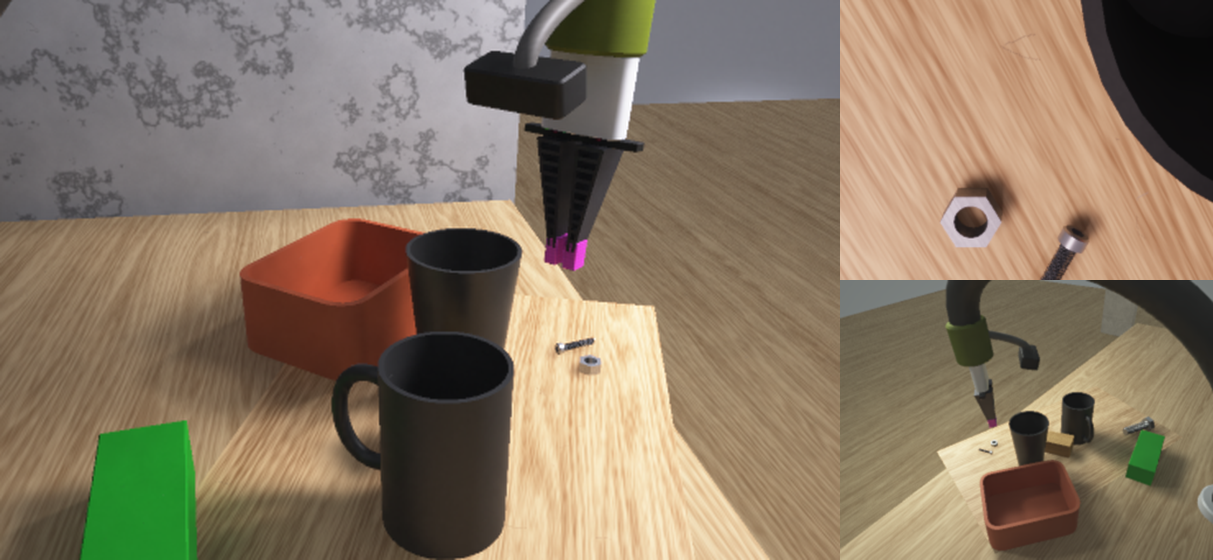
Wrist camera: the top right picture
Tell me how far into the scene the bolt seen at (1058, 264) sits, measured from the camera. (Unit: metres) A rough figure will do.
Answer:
0.23m
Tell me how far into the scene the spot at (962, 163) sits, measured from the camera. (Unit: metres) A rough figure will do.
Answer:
0.23m
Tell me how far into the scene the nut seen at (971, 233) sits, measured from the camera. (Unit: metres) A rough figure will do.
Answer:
0.23m
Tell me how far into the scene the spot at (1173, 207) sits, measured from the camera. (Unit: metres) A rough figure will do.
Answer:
0.23m
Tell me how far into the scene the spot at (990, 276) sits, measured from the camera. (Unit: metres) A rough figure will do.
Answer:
0.24m
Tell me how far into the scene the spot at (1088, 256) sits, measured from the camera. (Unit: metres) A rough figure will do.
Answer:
0.24m
